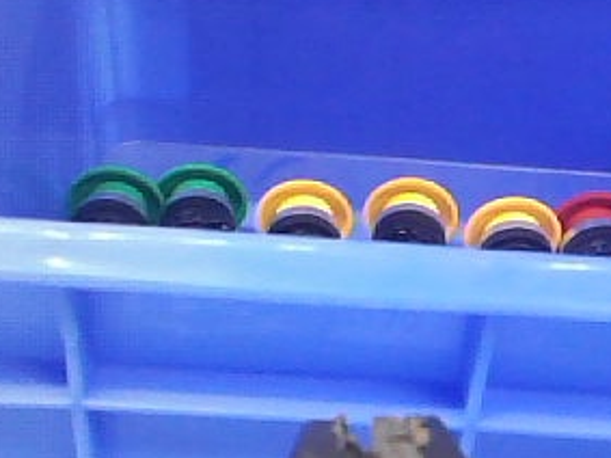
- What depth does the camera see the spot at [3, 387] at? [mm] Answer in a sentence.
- It's about 174 mm away.
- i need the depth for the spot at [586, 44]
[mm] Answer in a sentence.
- It's 462 mm away.
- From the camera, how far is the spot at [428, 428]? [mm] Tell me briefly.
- Somewhere near 116 mm.
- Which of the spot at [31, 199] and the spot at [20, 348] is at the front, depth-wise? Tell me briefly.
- The spot at [20, 348], by the look of it.
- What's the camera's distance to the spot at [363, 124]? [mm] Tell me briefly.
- Close to 491 mm.
